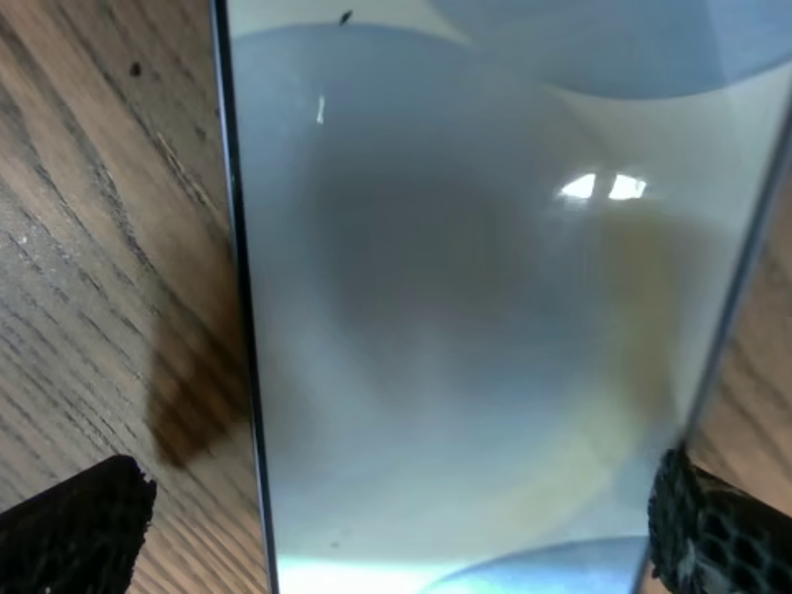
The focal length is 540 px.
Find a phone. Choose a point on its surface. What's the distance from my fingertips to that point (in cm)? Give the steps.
Where the fingertips would meet: pixel (401, 488), depth ≈ 9.5 cm
Phone: pixel (507, 159), depth ≈ 7.9 cm
Forward = object depth - fingertip depth = 7.9 - 9.5 = -1.6 cm
Right of the fingertips ≈ 1.6 cm
Down from the fingertips ≈ -5.4 cm
Straight-line distance = sqrt(forward^2 + right^2 + down^2) = sqrt((-1.6)^2 + 1.6^2 + (-5.4)^2) = 5.9 cm
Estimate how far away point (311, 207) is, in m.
0.082
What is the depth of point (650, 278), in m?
0.087
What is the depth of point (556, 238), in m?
0.084
